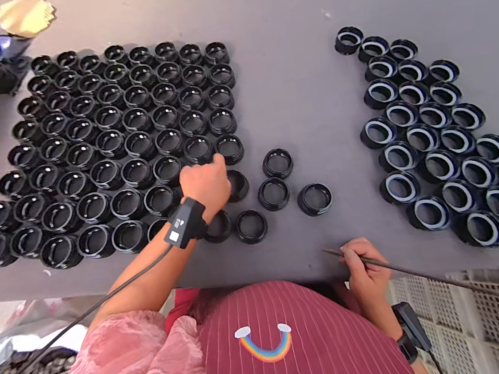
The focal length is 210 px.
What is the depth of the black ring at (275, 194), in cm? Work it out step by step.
Edge pixels: (273, 177), (273, 211)
True size ≈ 7.3 cm
Size in the image = 211 - 177 = 34 px
Depth = focal length × true size / size in the image = 210 × 7.3 / 34 = 45.1 cm
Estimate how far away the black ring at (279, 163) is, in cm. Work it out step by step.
Edge pixels: (262, 164), (293, 164)
True size ≈ 6.9 cm
Size in the image = 293 - 262 = 31 px
Depth = focal length × true size / size in the image = 210 × 6.9 / 31 = 46.7 cm
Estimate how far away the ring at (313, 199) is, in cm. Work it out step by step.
Edge pixels: (297, 199), (332, 199)
True size ≈ 7.3 cm
Size in the image = 332 - 297 = 35 px
Depth = focal length × true size / size in the image = 210 × 7.3 / 35 = 43.8 cm
